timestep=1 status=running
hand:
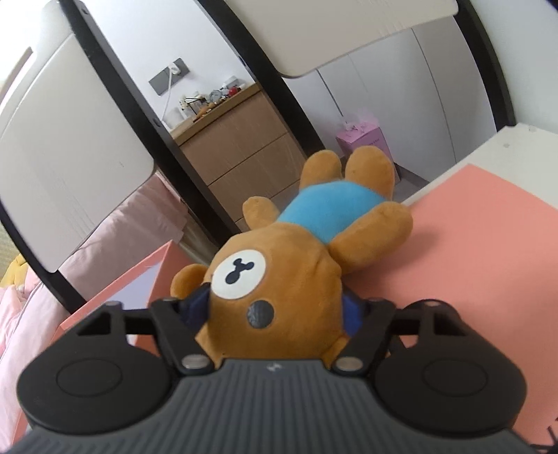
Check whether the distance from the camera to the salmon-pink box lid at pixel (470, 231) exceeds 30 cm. Nope.
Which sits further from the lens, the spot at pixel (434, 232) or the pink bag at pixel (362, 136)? The pink bag at pixel (362, 136).
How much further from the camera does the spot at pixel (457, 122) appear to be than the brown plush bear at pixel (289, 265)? 27.8 cm.
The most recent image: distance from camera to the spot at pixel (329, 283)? 12.7 cm.
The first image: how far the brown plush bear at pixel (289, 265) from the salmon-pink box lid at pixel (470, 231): 14.1 cm.
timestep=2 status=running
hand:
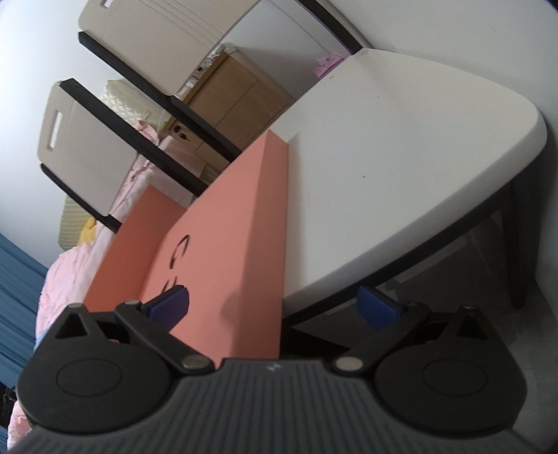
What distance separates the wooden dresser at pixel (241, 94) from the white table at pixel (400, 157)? 81.8 cm.
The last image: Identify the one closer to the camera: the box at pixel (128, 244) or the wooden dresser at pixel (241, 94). The box.
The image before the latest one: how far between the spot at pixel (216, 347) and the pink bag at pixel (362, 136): 85.8 cm.
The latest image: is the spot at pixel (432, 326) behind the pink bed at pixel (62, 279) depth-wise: Nope.
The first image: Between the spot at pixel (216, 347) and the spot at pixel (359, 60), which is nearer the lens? The spot at pixel (216, 347).
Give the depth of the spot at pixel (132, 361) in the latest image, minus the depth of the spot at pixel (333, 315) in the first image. -6.8 cm.
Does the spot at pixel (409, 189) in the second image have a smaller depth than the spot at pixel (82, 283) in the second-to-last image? Yep.
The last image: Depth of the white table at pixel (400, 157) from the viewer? 14.1 cm.
